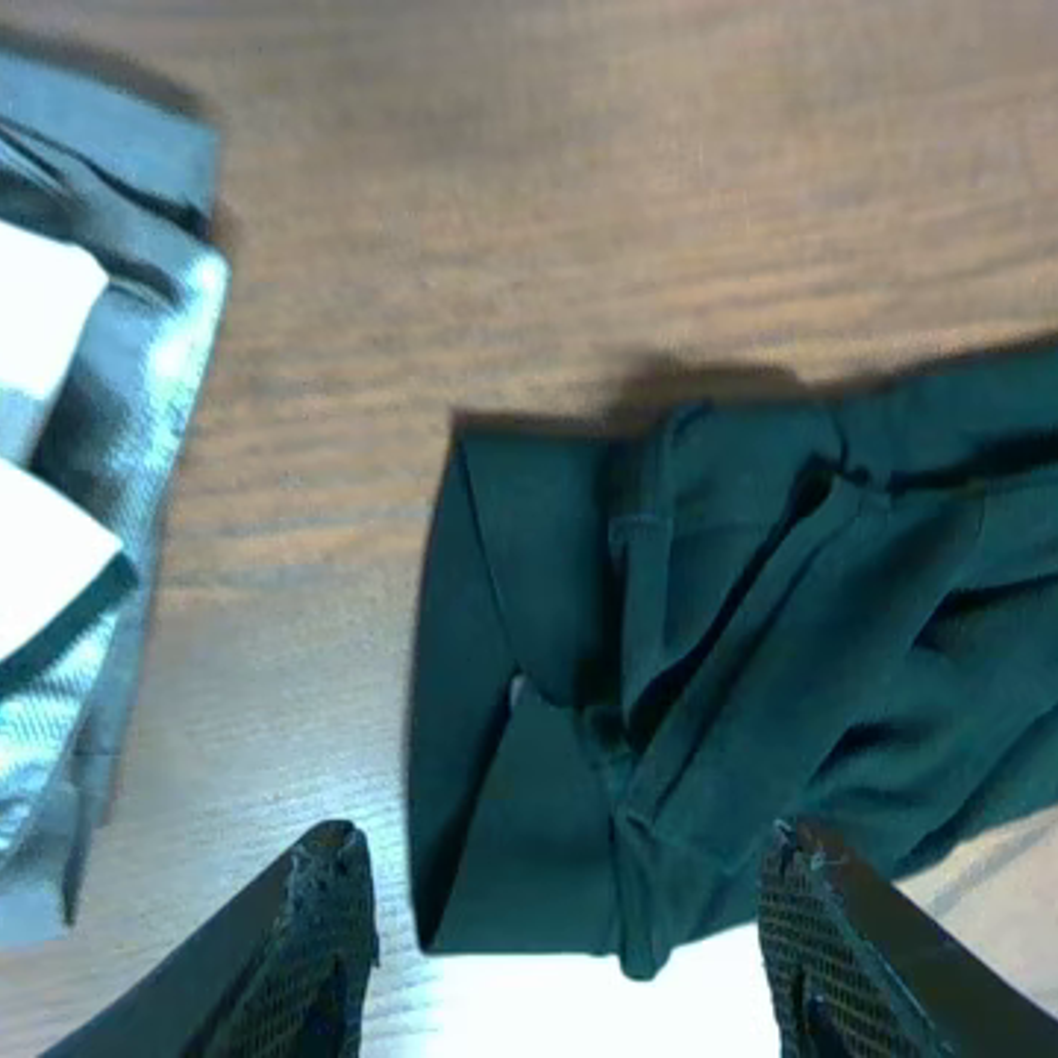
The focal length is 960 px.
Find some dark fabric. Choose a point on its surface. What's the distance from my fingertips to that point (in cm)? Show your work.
Where the fingertips would meet: pixel (559, 867), depth ≈ 9.5 cm
Dark fabric: pixel (891, 612), depth ≈ 34.2 cm
Forward = object depth - fingertip depth = 34.2 - 9.5 = 24.7 cm
Right of the fingertips ≈ 11.7 cm
Down from the fingertips ≈ -0.4 cm
Straight-line distance = √(forward² + right² + down²) = √(24.7² + 11.7² + (-0.4)²) = 27.3 cm
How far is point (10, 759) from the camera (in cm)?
27.6
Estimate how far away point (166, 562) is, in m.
0.345
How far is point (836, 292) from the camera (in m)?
0.384
